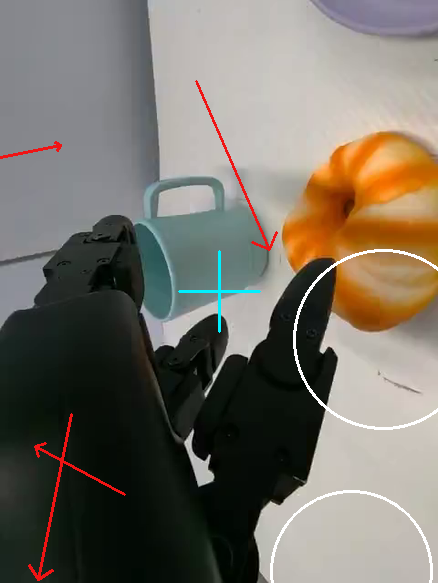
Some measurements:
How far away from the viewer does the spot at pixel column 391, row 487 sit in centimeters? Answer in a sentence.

The z-distance from the camera to the spot at pixel column 391, row 487 is 26.5 cm.

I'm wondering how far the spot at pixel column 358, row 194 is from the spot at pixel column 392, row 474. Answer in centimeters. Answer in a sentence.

The distance of the spot at pixel column 392, row 474 from the spot at pixel column 358, row 194 is about 20.8 cm.

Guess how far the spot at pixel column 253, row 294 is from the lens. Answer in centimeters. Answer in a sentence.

The camera sees the spot at pixel column 253, row 294 at a depth of 34.3 cm.

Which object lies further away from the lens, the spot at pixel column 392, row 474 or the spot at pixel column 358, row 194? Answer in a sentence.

In this photo, of the spot at pixel column 392, row 474 and the spot at pixel column 358, row 194, the more distant one is the spot at pixel column 392, row 474.

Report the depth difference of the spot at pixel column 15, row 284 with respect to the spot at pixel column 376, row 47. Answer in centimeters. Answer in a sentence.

Along the depth axis, the spot at pixel column 15, row 284 lies beyond the spot at pixel column 376, row 47 by 19.9 cm.

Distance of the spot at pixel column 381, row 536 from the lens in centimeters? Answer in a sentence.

From the viewpoint of this photo, the spot at pixel column 381, row 536 is 28.5 cm away.

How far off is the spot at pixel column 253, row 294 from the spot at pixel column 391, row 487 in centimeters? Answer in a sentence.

Taking depth into account, the spot at pixel column 391, row 487 and the spot at pixel column 253, row 294 are 18.9 cm apart.

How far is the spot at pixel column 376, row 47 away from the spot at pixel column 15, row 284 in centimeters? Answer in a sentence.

The estimated distance from the spot at pixel column 15, row 284 to the spot at pixel column 376, row 47 is 39.3 cm.

